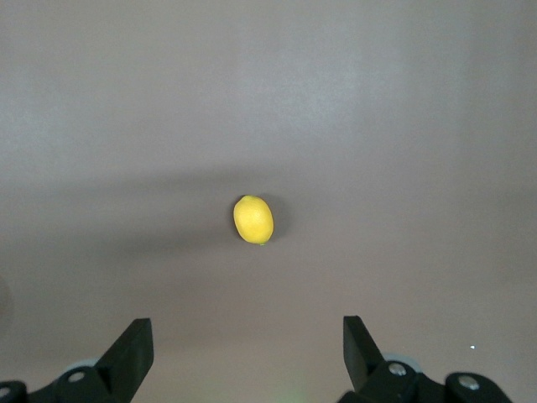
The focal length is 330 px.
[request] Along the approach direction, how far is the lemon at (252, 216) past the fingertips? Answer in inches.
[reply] 14.2 in
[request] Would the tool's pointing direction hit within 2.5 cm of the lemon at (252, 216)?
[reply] yep
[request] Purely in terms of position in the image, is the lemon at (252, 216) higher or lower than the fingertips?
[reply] higher
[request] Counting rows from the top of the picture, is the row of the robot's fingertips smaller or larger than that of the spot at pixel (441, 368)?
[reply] smaller
